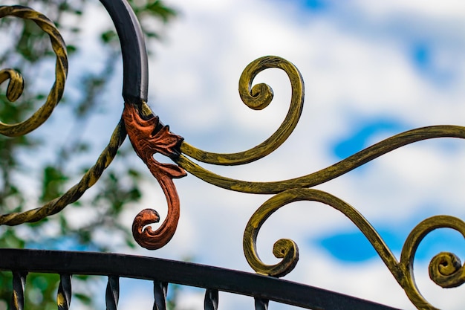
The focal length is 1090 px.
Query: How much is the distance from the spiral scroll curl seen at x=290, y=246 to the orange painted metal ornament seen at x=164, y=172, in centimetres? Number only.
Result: 19.0
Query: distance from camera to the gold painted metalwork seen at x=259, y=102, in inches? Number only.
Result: 51.0
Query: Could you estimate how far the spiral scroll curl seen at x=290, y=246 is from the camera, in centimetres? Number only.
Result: 124.6
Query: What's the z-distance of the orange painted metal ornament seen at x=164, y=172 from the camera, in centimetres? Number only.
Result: 132.9
